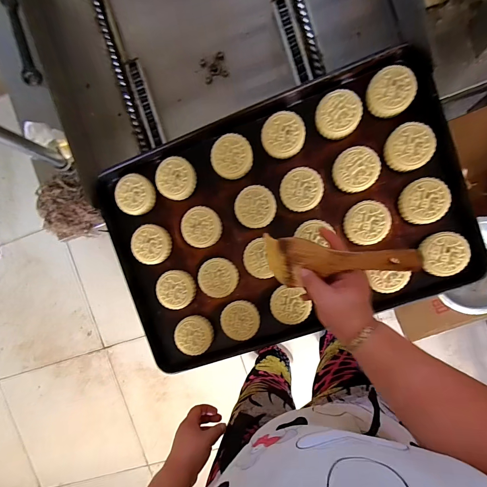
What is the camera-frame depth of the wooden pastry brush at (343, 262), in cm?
38.1
